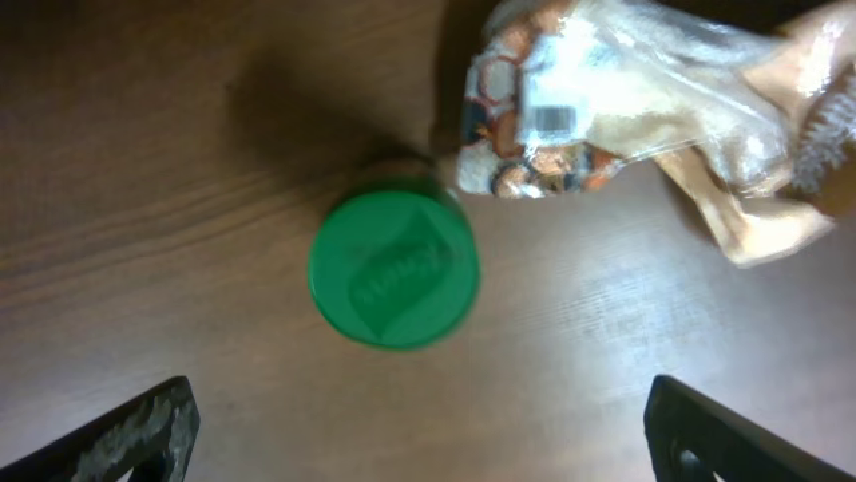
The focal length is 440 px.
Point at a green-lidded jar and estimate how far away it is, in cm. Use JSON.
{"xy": [393, 259], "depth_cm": 16.2}
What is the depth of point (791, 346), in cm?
27.7
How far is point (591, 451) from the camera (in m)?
0.30
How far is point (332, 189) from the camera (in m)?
0.24
